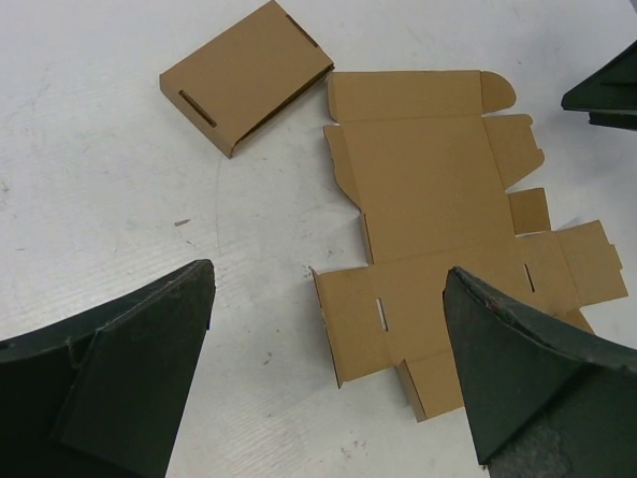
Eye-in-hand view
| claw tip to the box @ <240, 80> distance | 26.2cm |
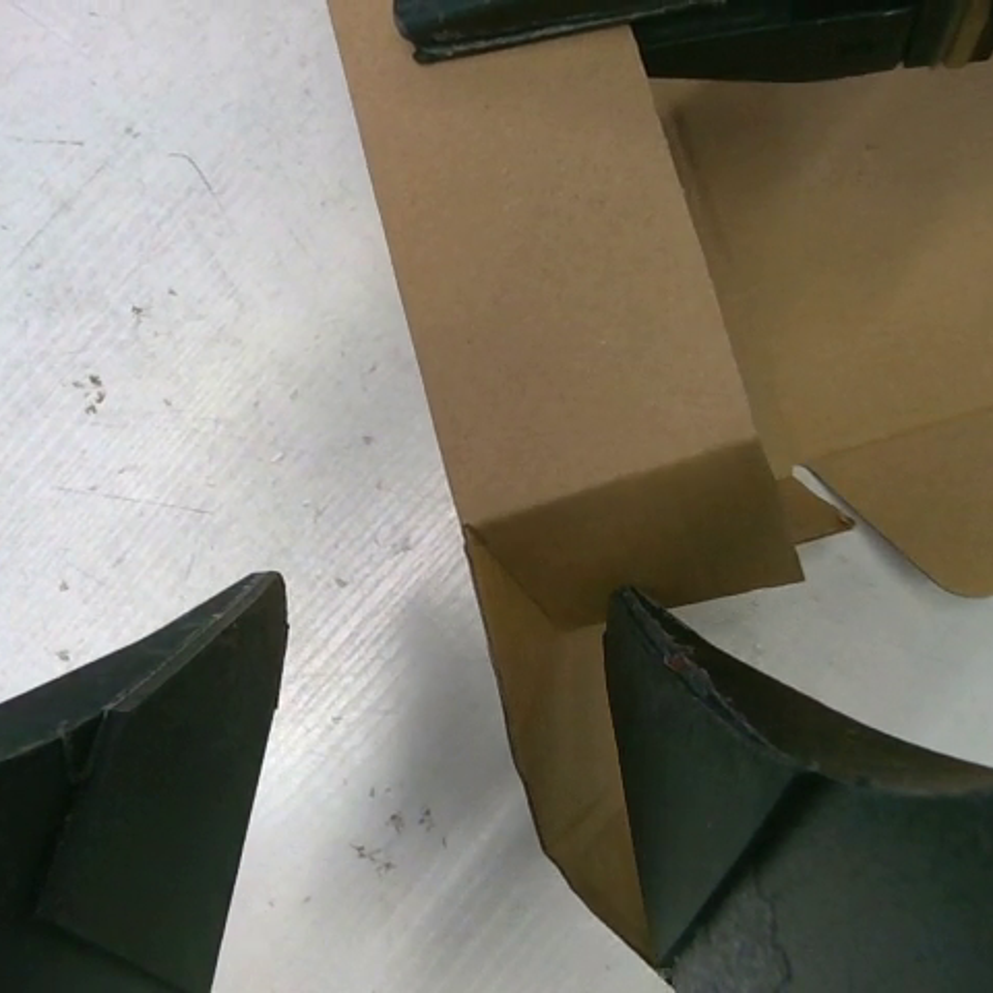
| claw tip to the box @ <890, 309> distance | 15.0cm |
